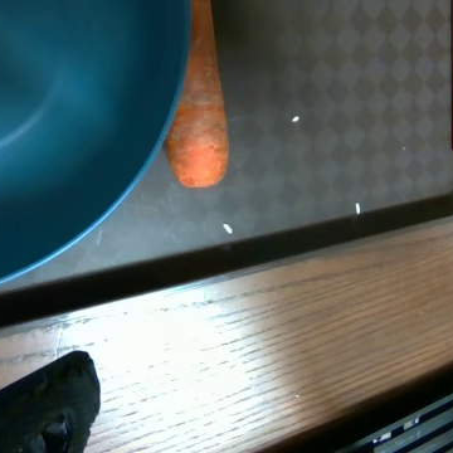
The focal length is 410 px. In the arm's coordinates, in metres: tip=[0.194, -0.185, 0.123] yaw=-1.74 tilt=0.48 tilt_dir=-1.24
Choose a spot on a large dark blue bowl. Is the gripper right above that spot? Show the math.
Large dark blue bowl: pixel (30, 83)
Where the gripper would land: (179, 239)
Error right in the picture ≈ -0.058 m
Error up in the picture ≈ 0.073 m
Picture right, in the arm's axes = (cos(yaw), sin(yaw)) = (cos(-1.74), sin(-1.74)) = (-0.168, -0.986)
Picture up, in the arm's axes = (-sin(yaw), cos(yaw)) = (0.986, -0.168)
Move = error right × picture right + error up × picture up = -0.058 × (-0.168, -0.986) + 0.073 × (0.986, -0.168) = (0.082, 0.045) m
Target = tip + move = (0.194, -0.185) + (0.082, 0.045) = (0.276, -0.140) m
Length of the move = √(0.082² + 0.045²) = 0.094 m
Lined up (within 0.02 m)? 0.094 ≥ 0.02, so no
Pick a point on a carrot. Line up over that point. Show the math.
Carrot: pixel (199, 132)
Where the gripper would land: (179, 239)
Error right in the picture ≈ 0.006 m
Error up in the picture ≈ 0.054 m
Picture right, in the arm's axes = (cos(yaw), sin(yaw)) = (cos(-1.74), sin(-1.74)) = (-0.168, -0.986)
Picture up, in the arm's axes = (-sin(yaw), cos(yaw)) = (0.986, -0.168)
Move = error right × picture right + error up × picture up = 0.006 × (-0.168, -0.986) + 0.054 × (0.986, -0.168) = (0.052, -0.015) m
Target = tip + move = (0.194, -0.185) + (0.052, -0.015) = (0.246, -0.200) m
Length of the move = √(0.052² + (-0.015)²) = 0.054 m
Lined up before moving (within 0.02 m)? 0.054 ≥ 0.02, so no
